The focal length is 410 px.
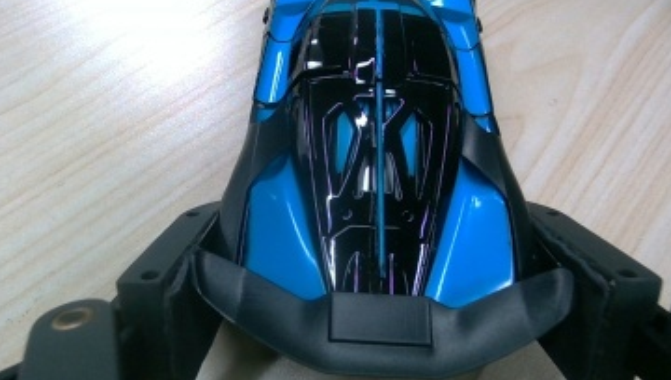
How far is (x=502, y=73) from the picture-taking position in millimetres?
146

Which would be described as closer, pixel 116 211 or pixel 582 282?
pixel 582 282

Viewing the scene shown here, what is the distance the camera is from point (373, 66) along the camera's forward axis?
0.087m

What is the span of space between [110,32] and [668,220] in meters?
0.197

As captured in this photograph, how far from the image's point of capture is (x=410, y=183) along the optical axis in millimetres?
77

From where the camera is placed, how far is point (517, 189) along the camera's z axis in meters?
0.080

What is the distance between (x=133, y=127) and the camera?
0.130 meters

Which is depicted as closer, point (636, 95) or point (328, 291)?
point (328, 291)

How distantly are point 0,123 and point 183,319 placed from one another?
0.115 meters

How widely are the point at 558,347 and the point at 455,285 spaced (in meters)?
0.024

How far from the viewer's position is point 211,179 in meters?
0.120

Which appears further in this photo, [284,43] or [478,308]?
[284,43]

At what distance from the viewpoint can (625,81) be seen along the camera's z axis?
14.5cm

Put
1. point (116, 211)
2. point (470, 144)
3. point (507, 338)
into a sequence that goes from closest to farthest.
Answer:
point (507, 338)
point (470, 144)
point (116, 211)

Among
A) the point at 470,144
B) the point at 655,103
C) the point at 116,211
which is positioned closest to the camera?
the point at 470,144

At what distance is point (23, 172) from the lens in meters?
0.120

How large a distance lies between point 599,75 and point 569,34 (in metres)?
0.023

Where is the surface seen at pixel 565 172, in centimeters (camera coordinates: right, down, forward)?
(7.0, -0.5, 12.3)

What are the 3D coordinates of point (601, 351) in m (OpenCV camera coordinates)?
(0.041, 0.025, 0.062)

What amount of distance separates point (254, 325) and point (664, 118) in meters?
0.150

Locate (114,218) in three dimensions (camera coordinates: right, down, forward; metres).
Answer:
(-0.062, 0.008, 0.113)

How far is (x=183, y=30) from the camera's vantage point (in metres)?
0.155
